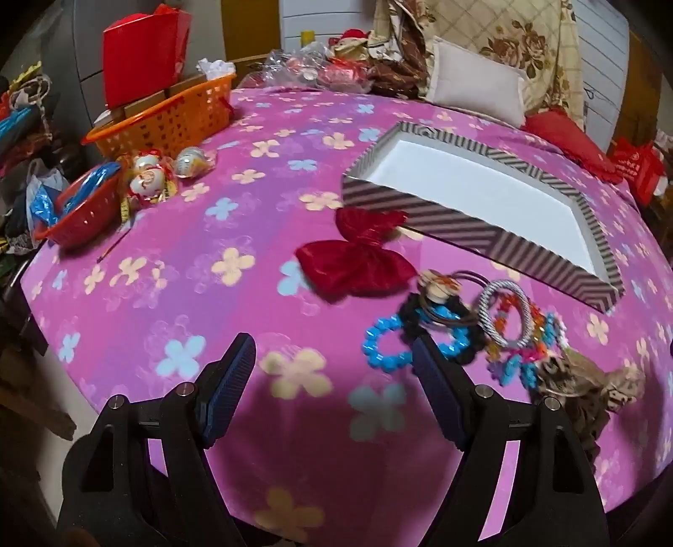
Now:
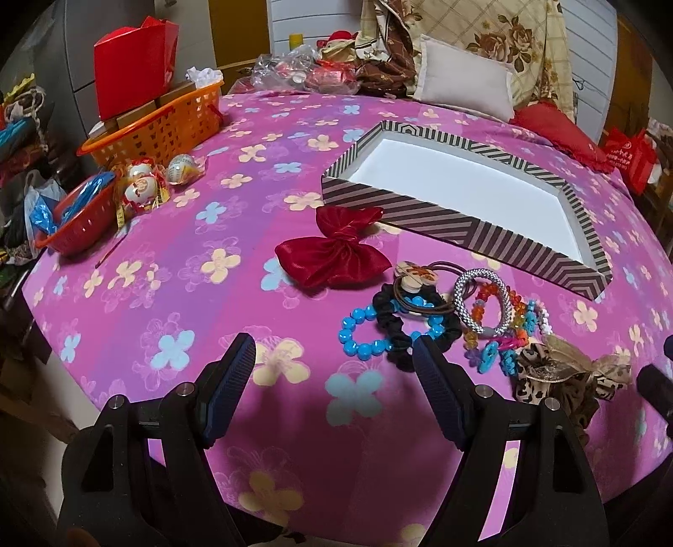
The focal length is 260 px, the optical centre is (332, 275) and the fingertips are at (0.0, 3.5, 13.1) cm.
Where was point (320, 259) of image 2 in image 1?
[344, 264]
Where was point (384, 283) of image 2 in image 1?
[410, 292]
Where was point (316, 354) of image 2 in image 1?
[339, 365]
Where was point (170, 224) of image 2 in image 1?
[178, 219]
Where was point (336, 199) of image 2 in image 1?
[357, 200]
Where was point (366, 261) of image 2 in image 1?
[391, 268]
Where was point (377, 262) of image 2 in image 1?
[402, 270]
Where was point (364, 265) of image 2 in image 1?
[388, 272]
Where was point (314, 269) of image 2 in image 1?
[337, 275]
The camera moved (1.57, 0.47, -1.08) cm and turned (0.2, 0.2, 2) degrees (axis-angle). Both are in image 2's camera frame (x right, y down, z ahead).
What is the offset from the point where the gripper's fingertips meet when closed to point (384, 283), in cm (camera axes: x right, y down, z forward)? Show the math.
Same point in image 1: (410, 292)
Lens distortion: small
Without the rotation = (410, 292) rotated by (-0.2, -0.2, -2) degrees = (410, 290)
Parallax in x = 410 - 384 = 26 px
Pixels from centre = 410 - 332 = 78 px
Depth = (focal length × move right - pixels from centre × move ahead) / parallax = (260 × 1.57 - 78 × (-1.08)) / 26 = (408.2 - (-84.24)) / 26 = 492.44 / 26 = 18.9 cm
Right of the camera = (x - centre x) × depth / focal length = (384 - 332) × 18.9 / 260 = 3.8 cm
Down from the camera = (y - centre y) × depth / focal length = (283 - 275) × 18.9 / 260 = 0.6 cm
From the fingertips = (right, down, depth) - fingertips = (3.8, 0.6, 18.9) - (0.0, 3.5, 13.1) = (3.8, -2.9, 5.8) cm
Between the fingers? no
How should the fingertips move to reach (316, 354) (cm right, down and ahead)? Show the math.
Same point in image 1: (339, 365)
Lens distortion: small
Without the rotation = (339, 365) rotated by (-0.2, -0.2, -2) degrees = (341, 366)
Parallax in x = 341 - 316 = 25 px
Pixels from centre = 341 - 332 = 9 px
Depth = (focal length × move right - pixels from centre × move ahead) / parallax = (260 × 1.57 - 9 × (-1.08)) / 25 = (408.2 - (-9.72)) / 25 = 417.92 / 25 = 16.7 cm
Right of the camera = (x - centre x) × depth / focal length = (316 - 332) × 16.7 / 260 = -1.0 cm
Down from the camera = (y - centre y) × depth / focal length = (354 - 275) × 16.7 / 260 = 5.1 cm
From the fingertips = (right, down, depth) - fingertips = (-1.0, 5.1, 16.7) - (0.0, 3.5, 13.1) = (-1.0, 1.6, 3.6) cm
Between the fingers? no
